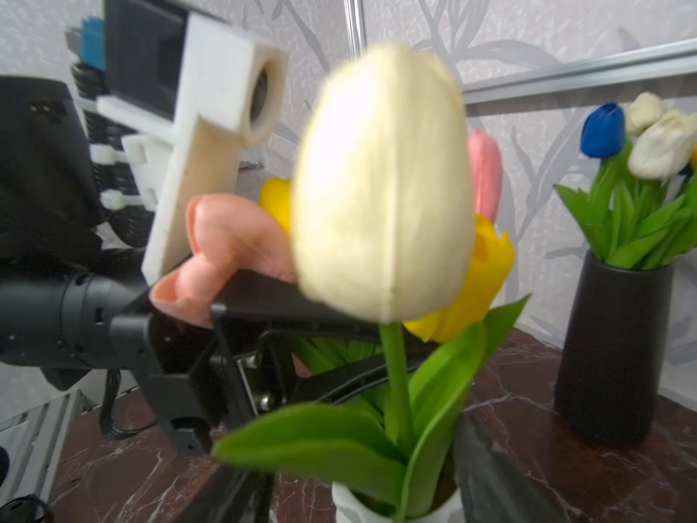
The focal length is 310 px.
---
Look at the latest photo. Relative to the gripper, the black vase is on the right.
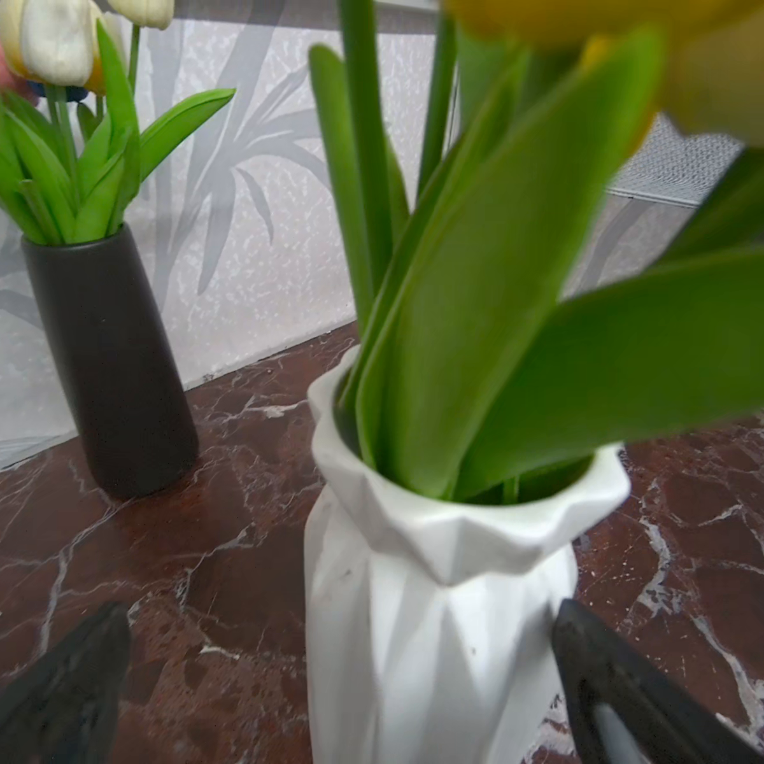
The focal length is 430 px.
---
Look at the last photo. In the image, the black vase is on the left.
